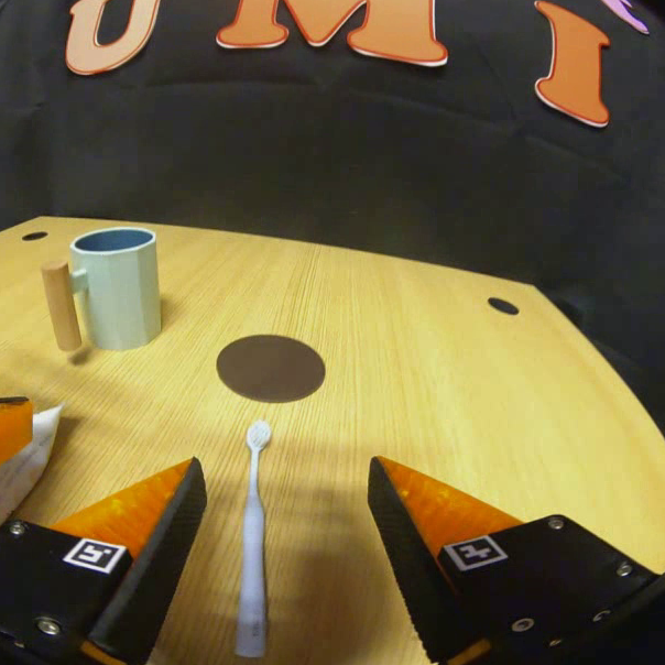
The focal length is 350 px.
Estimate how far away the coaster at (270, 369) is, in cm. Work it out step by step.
True size ≈ 8.1 cm
Opposite edges: (217, 368), (325, 368)
Size in the image = 325 - 217 = 108 px
Distance from the camera = focal length × true size / size in the image = 350 × 8.1 / 108 = 26.2 cm
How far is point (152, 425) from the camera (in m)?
0.20
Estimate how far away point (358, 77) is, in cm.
38.7
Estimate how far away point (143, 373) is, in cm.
24.1
